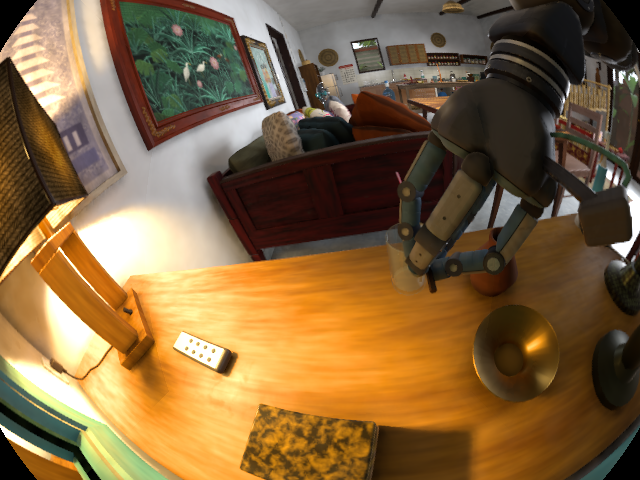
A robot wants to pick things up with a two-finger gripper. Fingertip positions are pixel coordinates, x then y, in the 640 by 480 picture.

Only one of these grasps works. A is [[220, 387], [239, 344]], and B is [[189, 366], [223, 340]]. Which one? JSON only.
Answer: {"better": "B", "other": "slips"}

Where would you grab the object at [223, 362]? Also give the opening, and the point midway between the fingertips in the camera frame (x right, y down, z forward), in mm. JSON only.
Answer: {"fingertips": [[193, 367], [210, 337]], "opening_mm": 62, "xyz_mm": [-193, 184, 298]}

